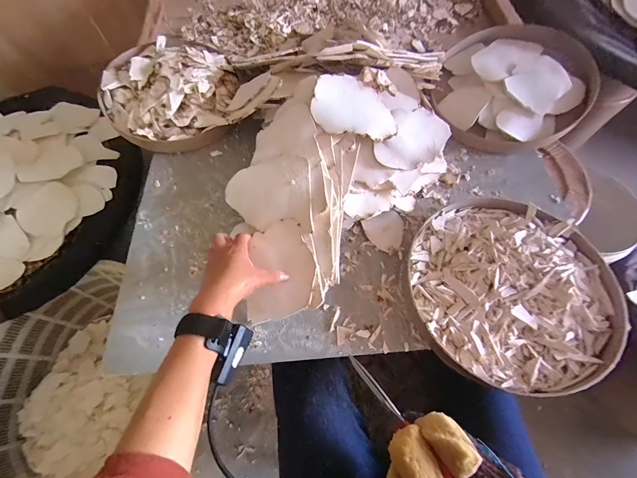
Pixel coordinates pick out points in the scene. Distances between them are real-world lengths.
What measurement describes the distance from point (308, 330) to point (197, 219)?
0.988ft

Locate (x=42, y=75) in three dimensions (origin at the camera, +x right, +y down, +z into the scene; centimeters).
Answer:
(-113.7, -67.4, 118.0)

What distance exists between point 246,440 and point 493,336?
0.802 m

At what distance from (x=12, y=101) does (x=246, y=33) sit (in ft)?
3.321

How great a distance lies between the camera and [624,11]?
65.3cm

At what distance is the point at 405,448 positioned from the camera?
287 mm

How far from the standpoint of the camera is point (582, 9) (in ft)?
2.309

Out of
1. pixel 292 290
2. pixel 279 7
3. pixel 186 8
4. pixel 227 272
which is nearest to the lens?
pixel 227 272

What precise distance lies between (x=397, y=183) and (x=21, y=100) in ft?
4.781

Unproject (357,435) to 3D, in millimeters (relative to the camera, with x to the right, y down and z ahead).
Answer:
(61, 309, 450)

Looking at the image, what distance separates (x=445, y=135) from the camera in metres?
0.534

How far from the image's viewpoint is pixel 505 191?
0.563 m

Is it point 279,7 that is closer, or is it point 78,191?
point 279,7

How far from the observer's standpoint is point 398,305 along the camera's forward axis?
475mm

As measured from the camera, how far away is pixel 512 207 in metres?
0.508

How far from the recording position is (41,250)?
0.807 meters

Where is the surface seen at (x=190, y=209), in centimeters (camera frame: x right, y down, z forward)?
(-25.4, -5.9, 56.7)

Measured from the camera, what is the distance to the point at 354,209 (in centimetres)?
49.0

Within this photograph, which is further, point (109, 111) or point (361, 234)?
point (109, 111)

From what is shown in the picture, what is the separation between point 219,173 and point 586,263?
0.678 meters

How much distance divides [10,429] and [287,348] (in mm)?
866

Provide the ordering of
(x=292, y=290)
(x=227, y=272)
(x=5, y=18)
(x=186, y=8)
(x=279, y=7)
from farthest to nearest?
(x=5, y=18) → (x=186, y=8) → (x=279, y=7) → (x=292, y=290) → (x=227, y=272)

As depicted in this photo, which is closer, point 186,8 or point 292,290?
point 292,290
